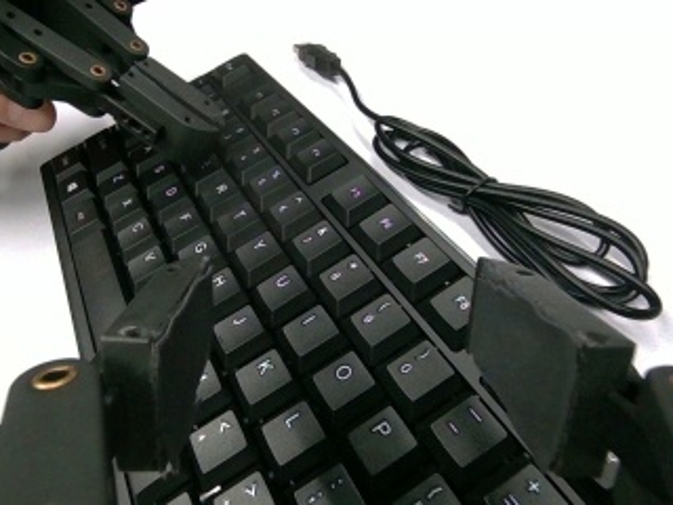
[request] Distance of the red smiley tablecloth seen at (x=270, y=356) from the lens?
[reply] Red smiley tablecloth not found.
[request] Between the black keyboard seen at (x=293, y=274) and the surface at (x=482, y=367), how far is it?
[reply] Around 7.5 centimeters.
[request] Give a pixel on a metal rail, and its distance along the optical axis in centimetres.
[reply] Not in view.
